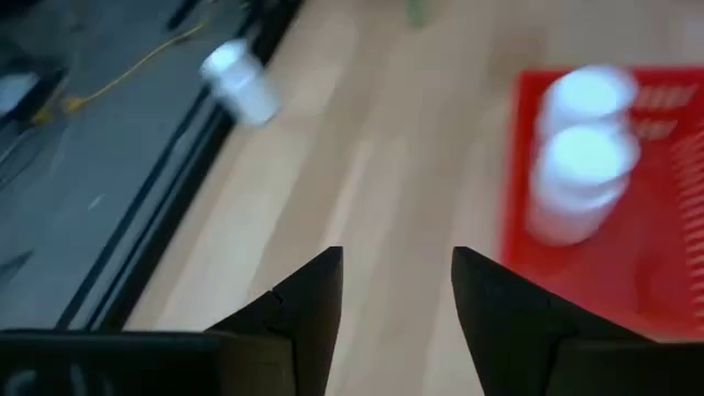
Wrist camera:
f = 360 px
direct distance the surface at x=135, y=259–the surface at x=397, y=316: 224 mm.
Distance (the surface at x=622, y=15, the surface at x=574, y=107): 201 mm.
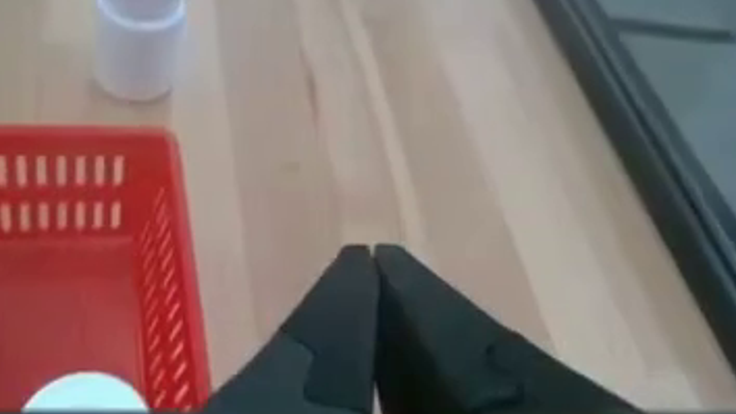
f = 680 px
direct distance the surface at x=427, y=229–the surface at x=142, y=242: 139 mm.
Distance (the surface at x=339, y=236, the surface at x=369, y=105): 93 mm.
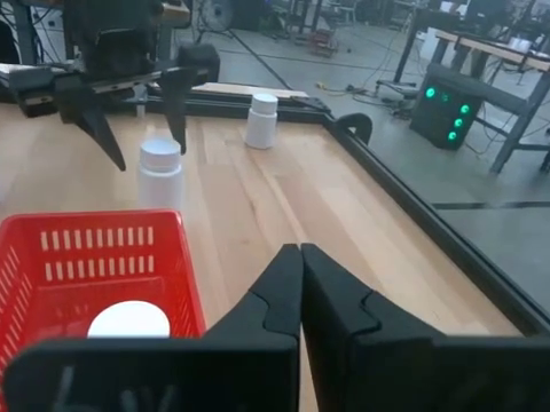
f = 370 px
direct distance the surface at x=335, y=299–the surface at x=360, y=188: 425 mm.
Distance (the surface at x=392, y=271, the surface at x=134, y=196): 264 mm.
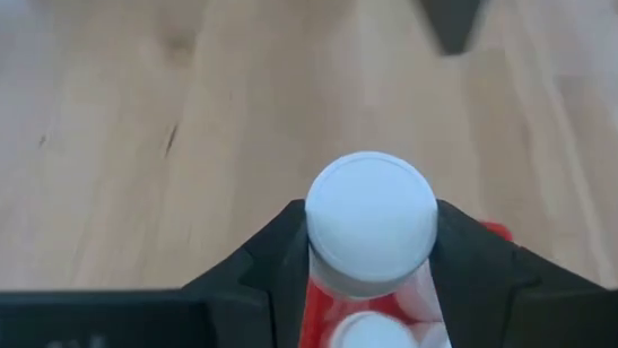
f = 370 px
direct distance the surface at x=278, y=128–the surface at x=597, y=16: 371 mm.
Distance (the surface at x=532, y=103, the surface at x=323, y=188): 301 mm.
